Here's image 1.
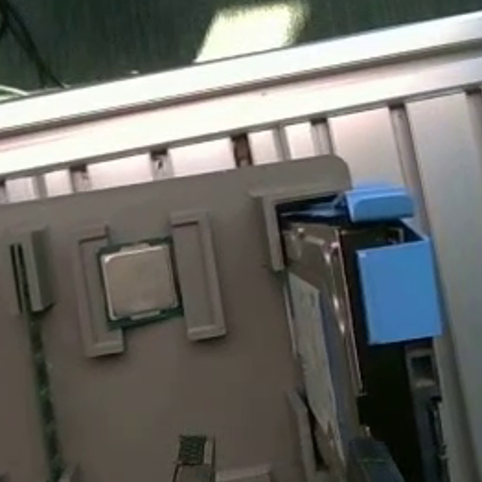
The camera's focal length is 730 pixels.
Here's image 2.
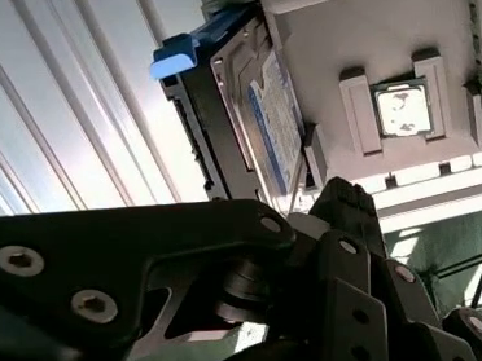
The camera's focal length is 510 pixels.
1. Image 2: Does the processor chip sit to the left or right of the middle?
right
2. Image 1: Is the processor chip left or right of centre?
left
